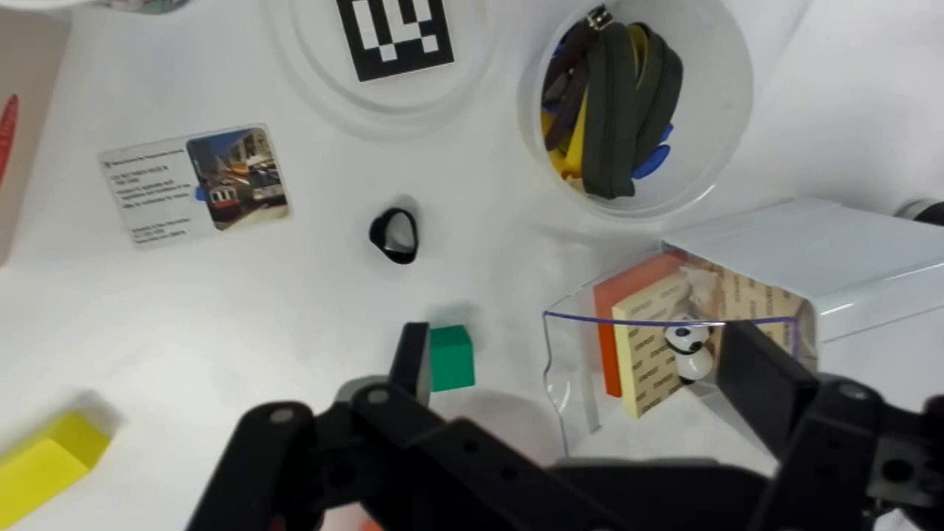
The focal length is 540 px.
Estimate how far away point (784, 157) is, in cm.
37.1
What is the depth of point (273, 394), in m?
0.341
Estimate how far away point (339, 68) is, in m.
0.292
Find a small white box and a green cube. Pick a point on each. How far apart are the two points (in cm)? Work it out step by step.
Small white box: at (855, 258), depth ≈ 27.3 cm
Green cube: at (452, 358), depth ≈ 32.8 cm
Offset across the image ≈ 21.4 cm
Depth offset = 32.8 - 27.3 = 5.5 cm
Total distance = √(offset across the image² + depth offset²) = √(21.4² + 5.5²) = 22.1 cm
